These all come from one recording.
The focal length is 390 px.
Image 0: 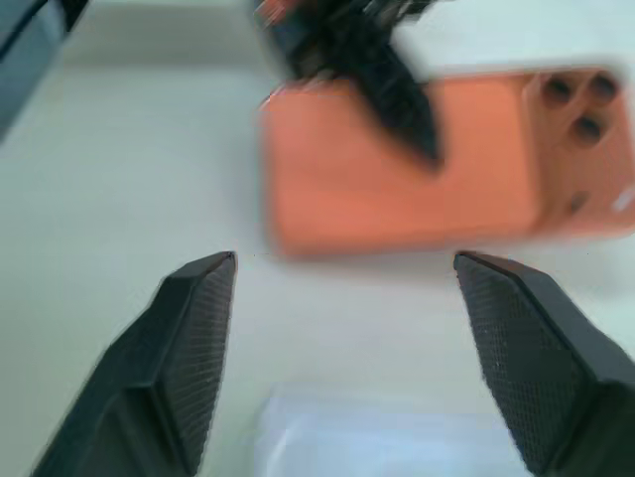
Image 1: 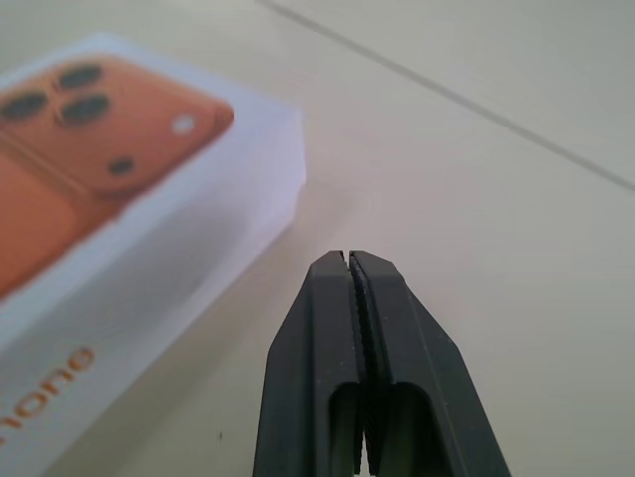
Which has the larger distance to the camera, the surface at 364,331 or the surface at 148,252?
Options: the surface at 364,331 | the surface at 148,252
the surface at 148,252
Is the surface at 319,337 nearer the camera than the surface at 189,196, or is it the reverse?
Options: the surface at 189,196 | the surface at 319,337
the surface at 319,337
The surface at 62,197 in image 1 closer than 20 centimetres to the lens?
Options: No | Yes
Yes
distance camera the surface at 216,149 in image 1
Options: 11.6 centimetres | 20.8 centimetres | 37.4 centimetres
11.6 centimetres
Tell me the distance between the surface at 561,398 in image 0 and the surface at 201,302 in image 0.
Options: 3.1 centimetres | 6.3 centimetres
6.3 centimetres
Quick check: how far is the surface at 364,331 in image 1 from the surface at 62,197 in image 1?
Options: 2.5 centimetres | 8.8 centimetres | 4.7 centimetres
8.8 centimetres
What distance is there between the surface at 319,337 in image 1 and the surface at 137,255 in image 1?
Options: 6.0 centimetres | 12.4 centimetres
6.0 centimetres
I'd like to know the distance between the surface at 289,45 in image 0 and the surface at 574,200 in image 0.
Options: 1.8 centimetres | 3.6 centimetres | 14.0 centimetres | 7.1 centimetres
14.0 centimetres
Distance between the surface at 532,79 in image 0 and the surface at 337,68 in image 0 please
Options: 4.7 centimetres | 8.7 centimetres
8.7 centimetres
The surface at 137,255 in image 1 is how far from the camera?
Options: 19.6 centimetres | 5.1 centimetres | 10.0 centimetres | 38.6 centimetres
10.0 centimetres
